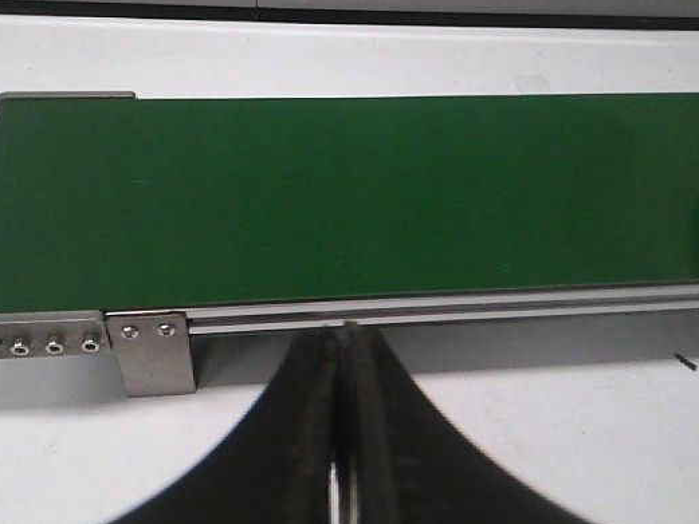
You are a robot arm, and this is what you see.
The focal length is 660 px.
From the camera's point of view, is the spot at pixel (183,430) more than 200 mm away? yes
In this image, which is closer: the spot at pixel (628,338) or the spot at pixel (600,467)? spot at pixel (600,467)
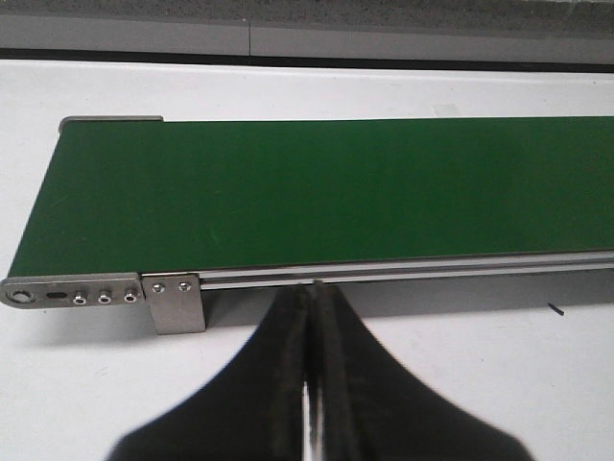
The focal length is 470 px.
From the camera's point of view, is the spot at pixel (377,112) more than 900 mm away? no
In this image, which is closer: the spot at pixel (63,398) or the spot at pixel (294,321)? spot at pixel (294,321)
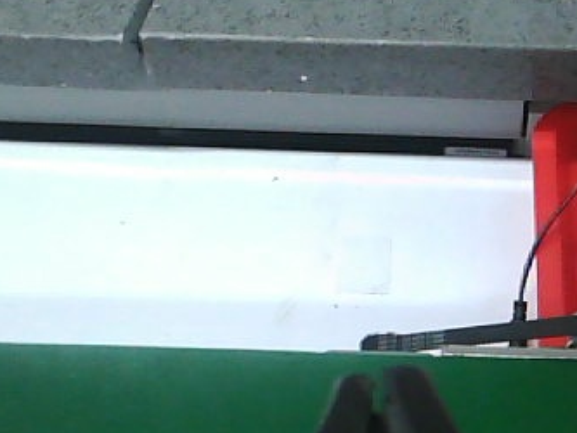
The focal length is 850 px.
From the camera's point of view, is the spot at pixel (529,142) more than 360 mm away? yes
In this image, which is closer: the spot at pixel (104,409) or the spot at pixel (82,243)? spot at pixel (104,409)
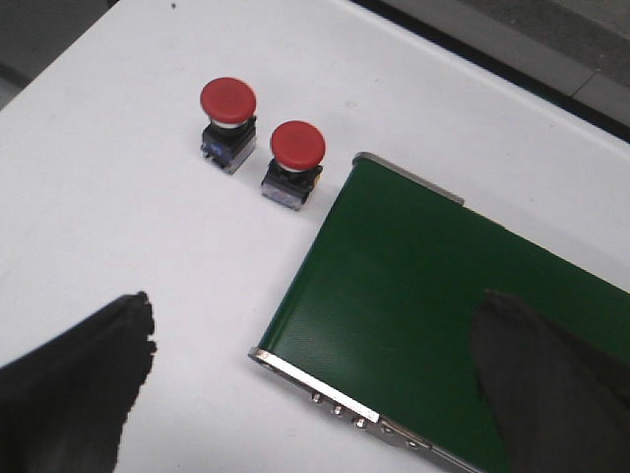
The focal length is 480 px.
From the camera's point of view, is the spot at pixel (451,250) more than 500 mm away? no
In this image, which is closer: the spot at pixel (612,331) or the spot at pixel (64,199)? spot at pixel (612,331)
